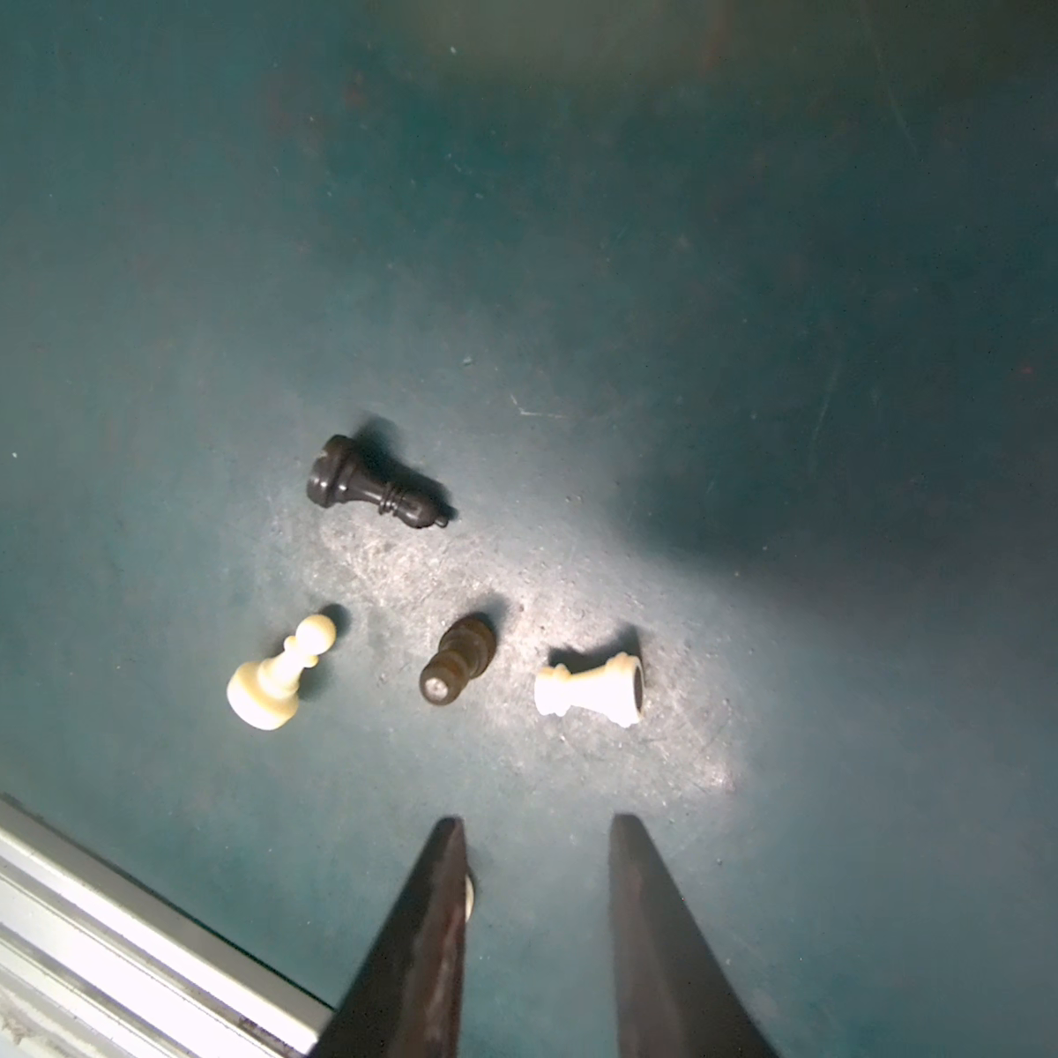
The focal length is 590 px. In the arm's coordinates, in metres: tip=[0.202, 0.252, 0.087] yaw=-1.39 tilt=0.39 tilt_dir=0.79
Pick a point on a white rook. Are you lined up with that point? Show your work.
White rook: pixel (593, 689)
Going straight down, the gripper lands at: (581, 680)
Error right in the image ≈ 0.004 m
Error up in the image ≈ -0.002 m
Image right, in the arm's axes = (cos(yaw), sin(yaw)) = (cos(-1.39), sin(-1.39)) = (0.180, -0.984)
Image up, in the arm's axes = (-sin(yaw), cos(yaw)) = (0.984, 0.180)
Move = error right · image right + error up · image up = 0.004 · (0.180, -0.984) + (-0.002) · (0.984, 0.180) = (-0.001, -0.004) m
Target = tip + move = (0.202, 0.252) + (-0.001, -0.004) = (0.201, 0.248) m
Length of the move = √((-0.001)² + (-0.004)²) = 0.004 m
Lined up (within 0.02 m)? 0.004 < 0.02, so yes
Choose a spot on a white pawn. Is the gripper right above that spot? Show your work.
White pawn: pixel (280, 681)
Going straight down, the gripper lands at: (581, 680)
Error right in the image ≈ -0.091 m
Error up in the image ≈ -0.008 m
Image right, in the arm's axes = (cos(yaw), sin(yaw)) = (cos(-1.39), sin(-1.39)) = (0.180, -0.984)
Image up, in the arm's axes = (-sin(yaw), cos(yaw)) = (0.984, 0.180)
Move = error right · image right + error up · image up = -0.091 · (0.180, -0.984) + (-0.008) · (0.984, 0.180) = (-0.024, 0.088) m
Target = tip + move = (0.202, 0.252) + (-0.024, 0.088) = (0.178, 0.340) m
Length of the move = √((-0.024)² + 0.088²) = 0.091 m
Lined up (within 0.02 m)? 0.091 ≥ 0.02, so no
